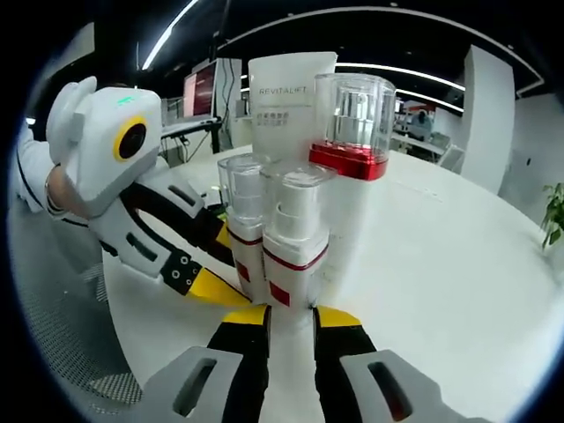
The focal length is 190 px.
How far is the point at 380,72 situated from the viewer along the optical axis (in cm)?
346.9

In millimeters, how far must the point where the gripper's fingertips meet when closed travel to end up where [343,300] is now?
51

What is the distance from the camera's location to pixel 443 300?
143 millimetres

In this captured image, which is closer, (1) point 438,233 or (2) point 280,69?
(2) point 280,69

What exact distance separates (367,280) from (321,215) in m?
0.133

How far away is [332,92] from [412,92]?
608.0 cm

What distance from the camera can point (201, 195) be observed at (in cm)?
31.2

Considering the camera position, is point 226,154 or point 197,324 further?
point 226,154

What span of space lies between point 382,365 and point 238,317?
7.3 centimetres

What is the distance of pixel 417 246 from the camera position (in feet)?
0.733

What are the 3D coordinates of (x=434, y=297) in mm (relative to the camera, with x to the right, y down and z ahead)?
(158, 86, 149)

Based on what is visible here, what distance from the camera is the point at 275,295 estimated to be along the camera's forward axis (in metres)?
0.106

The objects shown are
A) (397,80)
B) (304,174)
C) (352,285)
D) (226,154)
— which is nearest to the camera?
(304,174)

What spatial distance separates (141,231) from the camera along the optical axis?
3.61 inches

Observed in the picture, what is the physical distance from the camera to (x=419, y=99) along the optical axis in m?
3.608

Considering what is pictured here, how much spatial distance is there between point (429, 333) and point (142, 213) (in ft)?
1.523

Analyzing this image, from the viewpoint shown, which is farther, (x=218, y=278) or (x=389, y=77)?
(x=389, y=77)

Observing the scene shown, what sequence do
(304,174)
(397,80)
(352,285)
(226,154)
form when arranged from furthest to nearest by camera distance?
(397,80) → (226,154) → (352,285) → (304,174)

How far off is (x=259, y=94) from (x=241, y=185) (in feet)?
0.222

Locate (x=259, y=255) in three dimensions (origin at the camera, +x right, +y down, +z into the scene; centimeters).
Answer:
(-1.8, 1.9, 10.0)

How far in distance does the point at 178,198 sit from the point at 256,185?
8.6 centimetres

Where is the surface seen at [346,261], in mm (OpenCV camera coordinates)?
(31, 24, 102)

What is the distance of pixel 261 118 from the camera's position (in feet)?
0.345

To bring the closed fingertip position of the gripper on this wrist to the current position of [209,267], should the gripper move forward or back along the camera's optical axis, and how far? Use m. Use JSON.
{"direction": "forward", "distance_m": 0.058}

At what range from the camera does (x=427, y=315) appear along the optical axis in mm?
132

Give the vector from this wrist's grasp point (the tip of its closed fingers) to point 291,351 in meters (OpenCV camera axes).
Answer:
(-0.013, 0.046, -0.010)

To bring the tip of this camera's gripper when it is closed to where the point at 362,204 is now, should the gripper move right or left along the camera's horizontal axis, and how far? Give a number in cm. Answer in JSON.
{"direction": "right", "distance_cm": 2.2}
